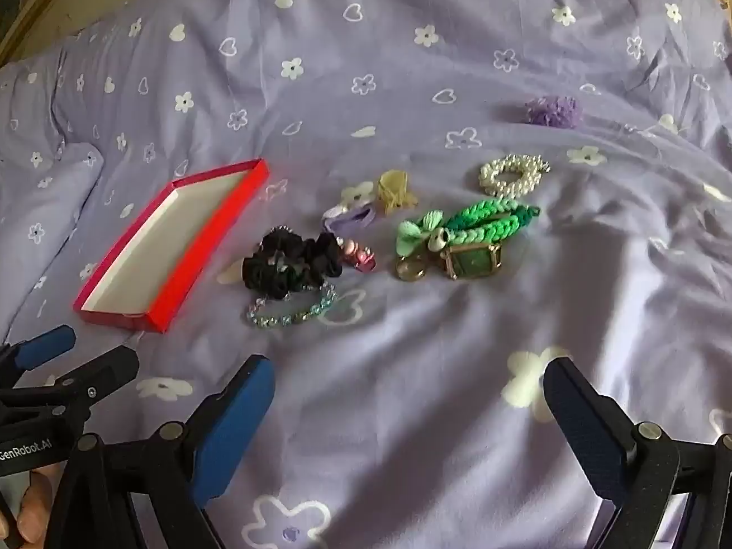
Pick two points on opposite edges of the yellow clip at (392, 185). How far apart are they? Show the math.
Actual span ≈ 3.6 cm
Endpoints: (387, 171), (401, 208)
Span in pixels = √((401 - 387)² + (208 - 171)²) = 40 px
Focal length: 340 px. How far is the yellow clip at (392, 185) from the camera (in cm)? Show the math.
Distance from the camera = focal length · actual span / span in pixels = 340 · 3.6 / 40 = 30.6 cm
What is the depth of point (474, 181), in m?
0.317
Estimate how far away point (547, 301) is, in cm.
19.4
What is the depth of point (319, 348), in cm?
19.5
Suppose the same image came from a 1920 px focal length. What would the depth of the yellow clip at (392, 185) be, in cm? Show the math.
Distance from the camera = focal length · actual span / span in pixels = 1920 · 3.6 / 40 = 172.8 cm
